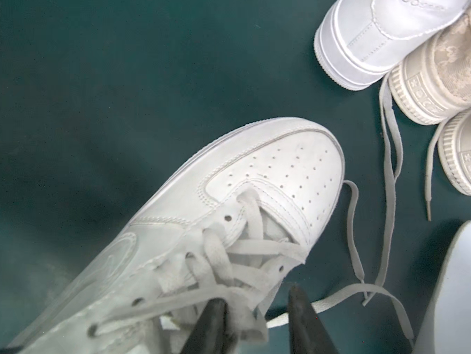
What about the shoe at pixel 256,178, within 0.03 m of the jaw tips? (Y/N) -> N
